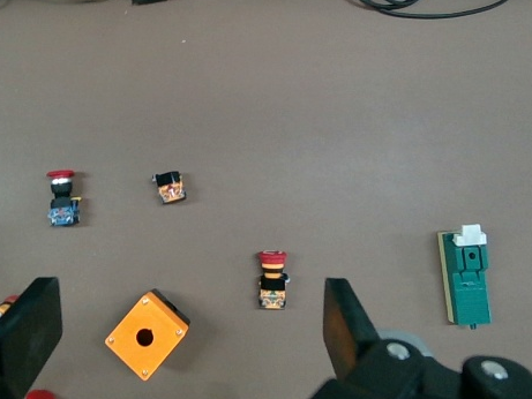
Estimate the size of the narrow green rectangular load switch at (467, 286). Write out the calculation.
True size ≈ 12.9 cm
Opposite edges: (461, 230), (473, 327)
Apparent size = √((473 − 461)² + (327 − 230)²) = 98 px
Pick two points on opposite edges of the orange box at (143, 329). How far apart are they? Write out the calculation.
True size ≈ 7.2 cm
Opposite edges: (126, 314), (170, 352)
Apparent size = √((170 − 126)² + (352 − 314)²) = 58 px
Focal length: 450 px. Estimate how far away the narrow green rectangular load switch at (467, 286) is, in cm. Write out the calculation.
Depth = focal length × true size / apparent size = 450 × 12.9 / 98 = 59.2 cm
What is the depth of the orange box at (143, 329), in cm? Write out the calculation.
Depth = focal length × true size / apparent size = 450 × 7.2 / 58 = 55.9 cm
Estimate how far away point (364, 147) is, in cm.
65.2
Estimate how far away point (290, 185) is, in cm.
64.7
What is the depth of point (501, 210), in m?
0.63
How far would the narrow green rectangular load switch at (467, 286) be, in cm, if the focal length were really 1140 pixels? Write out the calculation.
Depth = focal length × true size / apparent size = 1140 × 12.9 / 98 = 150.1 cm
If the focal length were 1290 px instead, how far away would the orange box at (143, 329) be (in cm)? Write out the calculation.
Depth = focal length × true size / apparent size = 1290 × 7.2 / 58 = 160.1 cm
